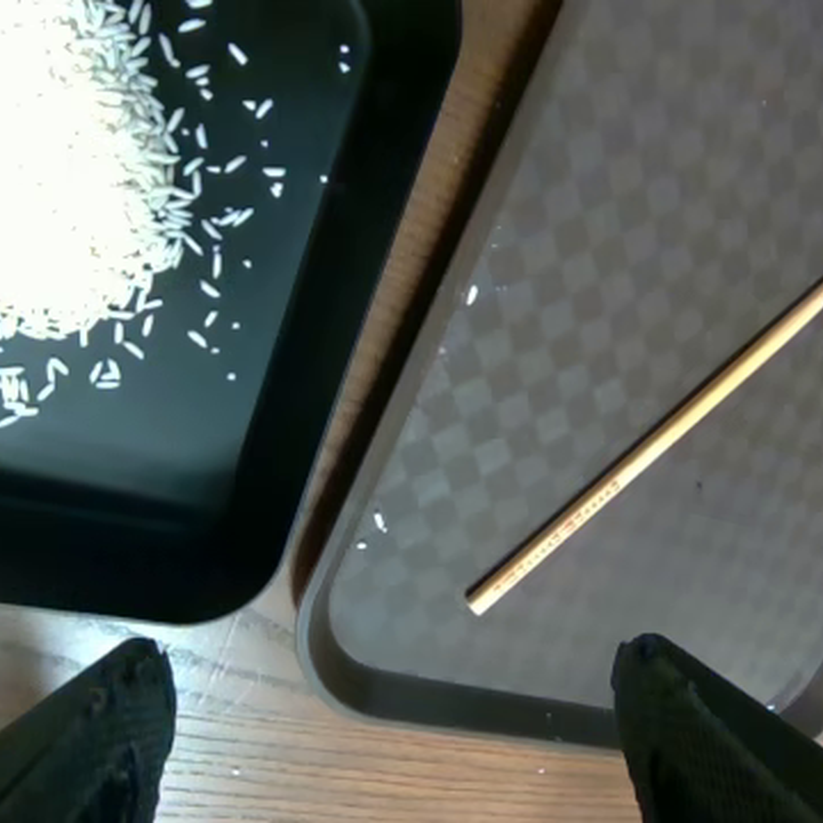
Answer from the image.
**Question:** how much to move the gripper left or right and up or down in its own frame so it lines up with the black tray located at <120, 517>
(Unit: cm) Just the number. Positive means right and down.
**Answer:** [-8.3, 5.9]

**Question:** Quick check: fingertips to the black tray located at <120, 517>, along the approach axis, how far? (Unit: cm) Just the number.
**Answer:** 12.2

